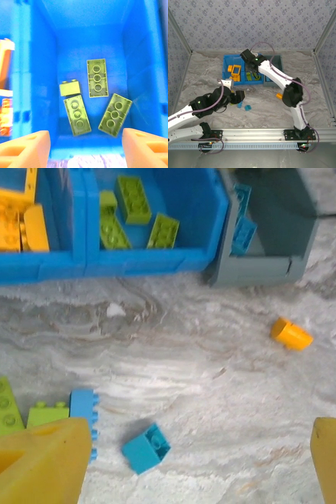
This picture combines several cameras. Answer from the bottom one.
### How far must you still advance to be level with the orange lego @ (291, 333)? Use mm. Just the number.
298

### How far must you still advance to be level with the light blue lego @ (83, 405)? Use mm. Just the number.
140

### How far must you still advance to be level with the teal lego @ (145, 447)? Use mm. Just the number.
133

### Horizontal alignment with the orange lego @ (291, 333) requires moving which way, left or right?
right

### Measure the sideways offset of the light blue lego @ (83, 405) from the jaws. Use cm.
left: 10.4

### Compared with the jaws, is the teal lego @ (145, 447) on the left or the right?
left

